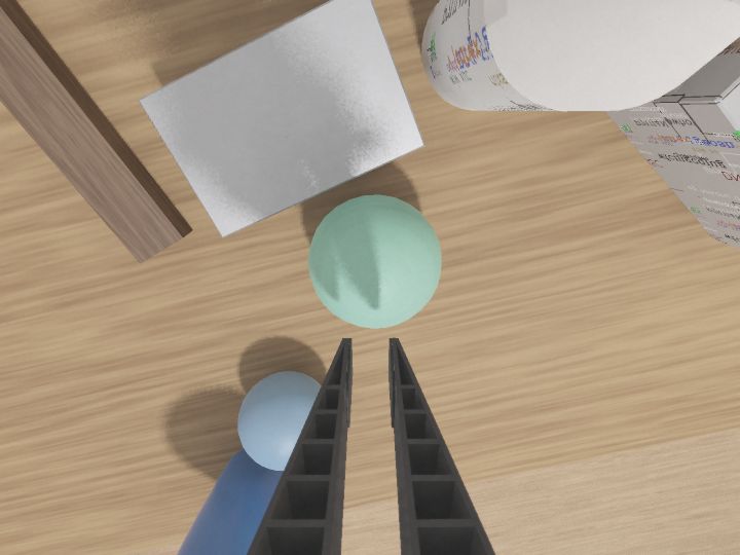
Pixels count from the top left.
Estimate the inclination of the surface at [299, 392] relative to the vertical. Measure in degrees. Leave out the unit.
14

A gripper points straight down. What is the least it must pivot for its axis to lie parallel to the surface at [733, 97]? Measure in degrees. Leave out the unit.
90

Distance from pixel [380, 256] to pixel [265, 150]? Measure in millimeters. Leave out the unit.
70

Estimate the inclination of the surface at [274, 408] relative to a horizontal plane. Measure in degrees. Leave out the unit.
53

